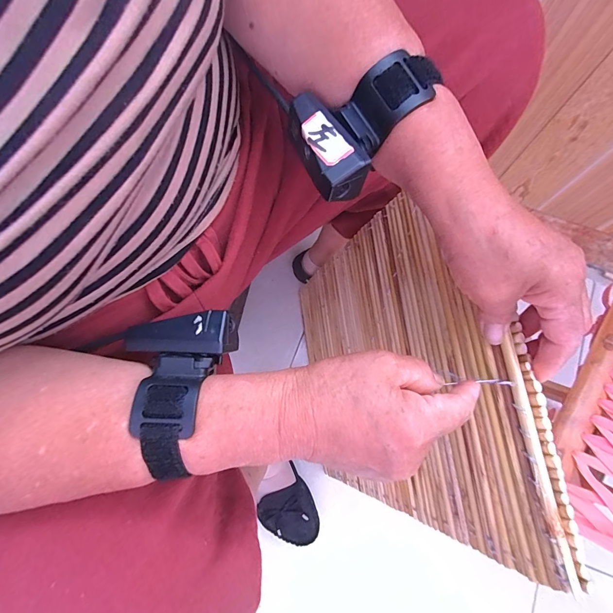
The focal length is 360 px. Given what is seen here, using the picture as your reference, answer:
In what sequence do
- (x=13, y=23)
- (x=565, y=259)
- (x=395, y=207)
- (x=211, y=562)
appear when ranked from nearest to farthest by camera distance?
(x=13, y=23) → (x=565, y=259) → (x=211, y=562) → (x=395, y=207)

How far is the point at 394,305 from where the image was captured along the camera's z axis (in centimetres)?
37.6

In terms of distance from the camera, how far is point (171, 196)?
9.19 inches

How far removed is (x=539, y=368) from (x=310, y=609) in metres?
0.560

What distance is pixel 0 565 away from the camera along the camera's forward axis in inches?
7.69

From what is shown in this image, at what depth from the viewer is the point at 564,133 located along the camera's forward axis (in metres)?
0.465

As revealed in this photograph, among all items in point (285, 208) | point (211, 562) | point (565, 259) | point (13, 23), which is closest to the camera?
point (13, 23)

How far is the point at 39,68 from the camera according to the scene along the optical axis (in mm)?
141

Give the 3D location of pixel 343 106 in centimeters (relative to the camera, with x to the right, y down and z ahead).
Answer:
(2.4, -13.0, 23.1)

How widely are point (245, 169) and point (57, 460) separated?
0.249 m

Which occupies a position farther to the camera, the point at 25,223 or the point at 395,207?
the point at 395,207

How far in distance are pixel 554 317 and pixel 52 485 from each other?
301mm

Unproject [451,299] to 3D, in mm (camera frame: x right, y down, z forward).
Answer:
(121, -6, 298)

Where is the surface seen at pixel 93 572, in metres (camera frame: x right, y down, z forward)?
(-0.116, 0.146, 0.195)

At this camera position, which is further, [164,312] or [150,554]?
[164,312]

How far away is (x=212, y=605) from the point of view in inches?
8.45

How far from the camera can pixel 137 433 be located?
199mm

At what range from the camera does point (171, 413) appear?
20.0cm

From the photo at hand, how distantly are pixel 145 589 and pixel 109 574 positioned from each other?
0.022 meters

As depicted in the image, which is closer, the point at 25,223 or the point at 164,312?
the point at 25,223

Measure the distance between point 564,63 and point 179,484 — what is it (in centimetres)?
55.9

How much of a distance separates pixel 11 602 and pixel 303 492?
434mm

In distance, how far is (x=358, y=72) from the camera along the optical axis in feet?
0.713
